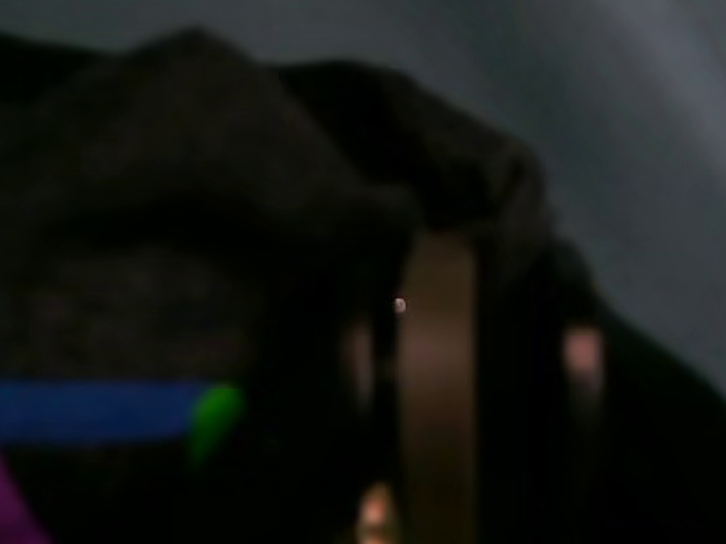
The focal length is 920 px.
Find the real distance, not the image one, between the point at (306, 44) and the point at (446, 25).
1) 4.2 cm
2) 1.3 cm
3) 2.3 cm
3

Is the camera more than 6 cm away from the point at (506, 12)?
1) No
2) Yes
2

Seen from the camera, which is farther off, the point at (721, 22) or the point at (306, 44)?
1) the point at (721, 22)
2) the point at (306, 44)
2

